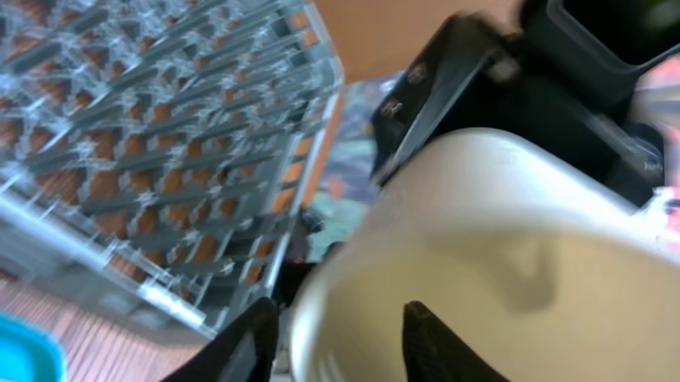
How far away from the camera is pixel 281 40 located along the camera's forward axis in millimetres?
560

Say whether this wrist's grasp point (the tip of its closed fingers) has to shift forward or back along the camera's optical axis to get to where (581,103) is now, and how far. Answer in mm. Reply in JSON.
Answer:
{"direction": "forward", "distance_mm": 52}

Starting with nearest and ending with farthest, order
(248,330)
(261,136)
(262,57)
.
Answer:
1. (248,330)
2. (261,136)
3. (262,57)

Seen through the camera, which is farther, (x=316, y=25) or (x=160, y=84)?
(x=316, y=25)

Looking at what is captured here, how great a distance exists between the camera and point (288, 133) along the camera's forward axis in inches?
20.39

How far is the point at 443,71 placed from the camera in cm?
13.9

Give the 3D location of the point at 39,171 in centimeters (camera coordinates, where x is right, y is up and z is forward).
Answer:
(-23.5, 1.6, 26.6)

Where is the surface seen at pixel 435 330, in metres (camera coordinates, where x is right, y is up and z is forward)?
(0.020, -0.029, 0.073)

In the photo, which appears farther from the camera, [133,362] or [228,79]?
[228,79]

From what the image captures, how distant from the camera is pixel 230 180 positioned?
0.461 metres

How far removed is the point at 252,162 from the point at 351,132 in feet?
1.535

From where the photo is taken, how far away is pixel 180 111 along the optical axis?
0.403 m

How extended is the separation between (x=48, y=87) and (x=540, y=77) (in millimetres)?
359

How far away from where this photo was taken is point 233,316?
0.358m

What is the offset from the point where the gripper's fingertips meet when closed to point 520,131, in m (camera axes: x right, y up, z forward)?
(0.082, 0.062, 0.061)

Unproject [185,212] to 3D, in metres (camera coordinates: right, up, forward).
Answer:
(-0.180, -0.024, 0.397)

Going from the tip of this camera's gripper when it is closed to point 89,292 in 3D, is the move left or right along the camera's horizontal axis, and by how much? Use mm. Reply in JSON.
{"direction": "left", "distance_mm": 187}

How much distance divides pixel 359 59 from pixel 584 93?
68.9 centimetres

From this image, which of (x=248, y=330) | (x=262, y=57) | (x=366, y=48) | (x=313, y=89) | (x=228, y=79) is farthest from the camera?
(x=366, y=48)

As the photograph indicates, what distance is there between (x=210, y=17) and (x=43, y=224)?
14.15 inches

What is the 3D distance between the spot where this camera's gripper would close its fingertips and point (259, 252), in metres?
0.330

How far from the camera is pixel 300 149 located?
518mm

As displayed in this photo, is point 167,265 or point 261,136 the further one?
point 261,136

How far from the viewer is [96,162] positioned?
316 mm

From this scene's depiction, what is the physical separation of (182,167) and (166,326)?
7.28 inches

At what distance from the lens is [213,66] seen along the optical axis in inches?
17.13

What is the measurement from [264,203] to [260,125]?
0.119m
